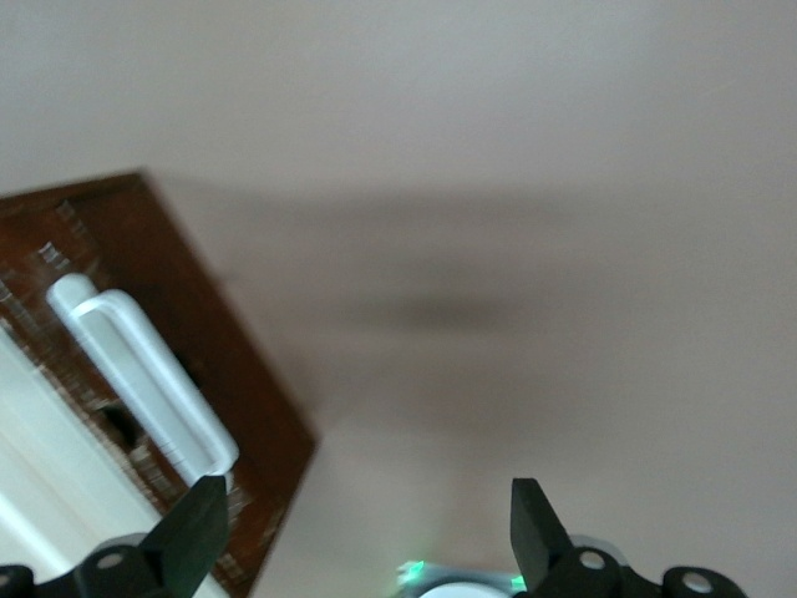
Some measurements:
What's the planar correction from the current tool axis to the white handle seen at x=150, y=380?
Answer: 18.2 centimeters to the left, 4.0 centimeters down
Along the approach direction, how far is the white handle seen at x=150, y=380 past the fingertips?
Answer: 20.6 centimeters
